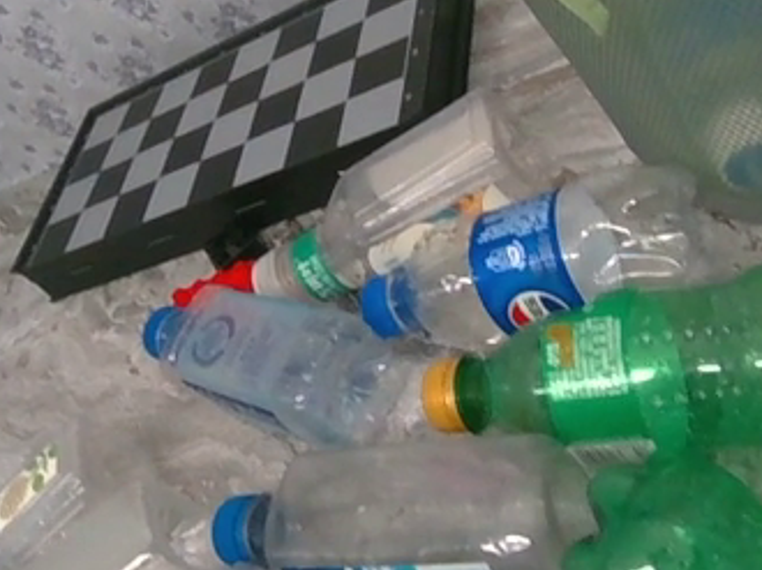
Prompt: Of the right or left border of the picture, which does the blue cap located at column 238, row 515 sit away from?
Response: right

Prompt: Seen from the wrist camera, if the yellow cap located at column 439, row 384 were carried over to a box held by the gripper, which way would the yellow cap located at column 439, row 384 move, right or left?
Response: left

Prompt: Is the blue cap located at column 238, row 515's pixel column index in the image lower than the green bottle located at column 753, row 361's?
Response: yes

Prompt: Tap the green bottle located at column 753, row 361 on its right side, camera view. Does the green bottle located at column 753, row 361 end up closer or farther, relative to the yellow cap located at column 439, row 384?
Response: closer

